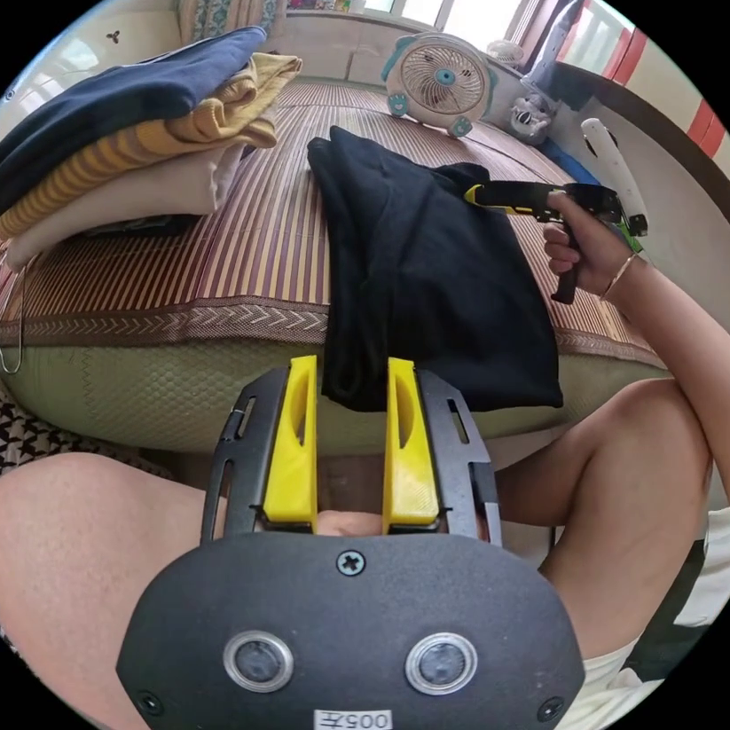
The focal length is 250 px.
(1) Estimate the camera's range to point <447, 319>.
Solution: Depth: 9.4 inches.
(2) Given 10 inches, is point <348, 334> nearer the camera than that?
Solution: Yes.
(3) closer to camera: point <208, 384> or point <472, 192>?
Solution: Point <208, 384>, by the look of it.
